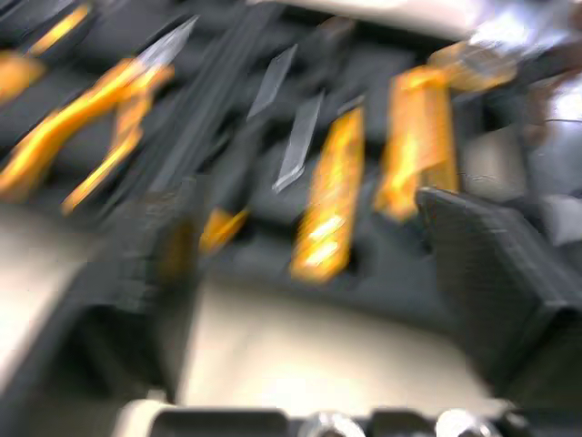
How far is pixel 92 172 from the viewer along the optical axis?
18.0cm

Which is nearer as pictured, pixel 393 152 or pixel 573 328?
pixel 573 328

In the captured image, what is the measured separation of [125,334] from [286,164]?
147mm

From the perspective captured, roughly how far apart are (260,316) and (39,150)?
143 mm

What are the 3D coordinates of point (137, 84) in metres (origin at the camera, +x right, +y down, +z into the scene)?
(-0.092, -0.079, 0.211)

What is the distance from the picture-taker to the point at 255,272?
0.17 meters

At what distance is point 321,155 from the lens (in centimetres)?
20.2

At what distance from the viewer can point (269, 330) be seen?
0.525 ft

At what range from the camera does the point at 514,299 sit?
0.204ft

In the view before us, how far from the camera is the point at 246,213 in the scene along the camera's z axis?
0.589 feet

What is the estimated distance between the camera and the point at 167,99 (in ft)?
0.70

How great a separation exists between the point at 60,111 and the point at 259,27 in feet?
0.45

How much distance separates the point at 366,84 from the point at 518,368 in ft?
0.66

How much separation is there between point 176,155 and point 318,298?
104 mm

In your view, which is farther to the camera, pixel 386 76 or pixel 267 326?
pixel 386 76

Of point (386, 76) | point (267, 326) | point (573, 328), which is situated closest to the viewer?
point (573, 328)

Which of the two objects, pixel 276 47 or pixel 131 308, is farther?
pixel 276 47

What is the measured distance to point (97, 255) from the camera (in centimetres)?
6.3

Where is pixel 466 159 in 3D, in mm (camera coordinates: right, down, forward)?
(100, -33, 202)

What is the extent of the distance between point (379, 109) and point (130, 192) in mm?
149

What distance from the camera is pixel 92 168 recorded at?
181mm

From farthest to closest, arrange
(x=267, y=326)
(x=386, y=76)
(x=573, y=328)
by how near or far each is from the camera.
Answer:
1. (x=386, y=76)
2. (x=267, y=326)
3. (x=573, y=328)

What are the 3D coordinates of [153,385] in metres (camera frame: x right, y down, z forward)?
(-0.027, 0.033, 0.069)
